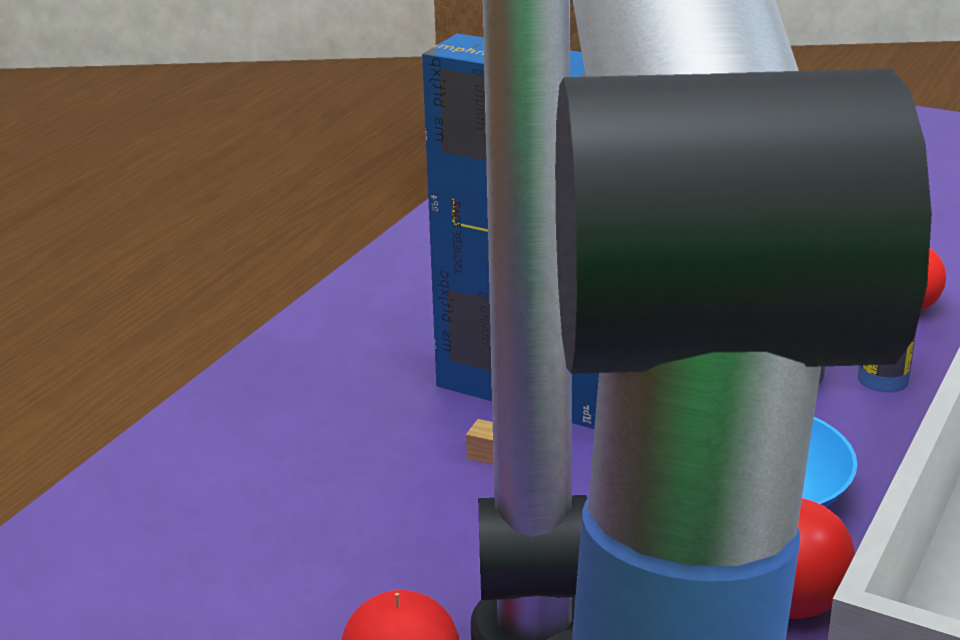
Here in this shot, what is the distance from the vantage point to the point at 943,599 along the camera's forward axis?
3.198 ft

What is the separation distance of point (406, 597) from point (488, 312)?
13.25 inches

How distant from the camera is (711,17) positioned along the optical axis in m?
0.313

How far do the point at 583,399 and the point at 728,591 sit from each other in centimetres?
85.3

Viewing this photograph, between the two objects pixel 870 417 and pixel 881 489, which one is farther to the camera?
pixel 870 417

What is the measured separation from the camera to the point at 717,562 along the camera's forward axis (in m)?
0.308

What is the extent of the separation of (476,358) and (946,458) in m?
0.389

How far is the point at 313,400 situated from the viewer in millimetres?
1219

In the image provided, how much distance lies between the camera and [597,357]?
290 mm

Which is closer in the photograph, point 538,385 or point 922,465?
point 538,385

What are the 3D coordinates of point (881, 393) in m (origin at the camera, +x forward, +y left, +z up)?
(1.210, -0.340, -0.062)

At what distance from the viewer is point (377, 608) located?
881mm

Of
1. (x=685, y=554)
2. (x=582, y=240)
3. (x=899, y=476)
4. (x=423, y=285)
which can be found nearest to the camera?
(x=582, y=240)

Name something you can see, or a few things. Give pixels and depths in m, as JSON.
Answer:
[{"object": "cube", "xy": [480, 442], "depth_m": 1.125}]

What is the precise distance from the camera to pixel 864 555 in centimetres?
83.4

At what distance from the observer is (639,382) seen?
0.984ft

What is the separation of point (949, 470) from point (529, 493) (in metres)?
0.358

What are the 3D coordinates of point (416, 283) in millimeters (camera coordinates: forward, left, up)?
(1403, 62, 36)
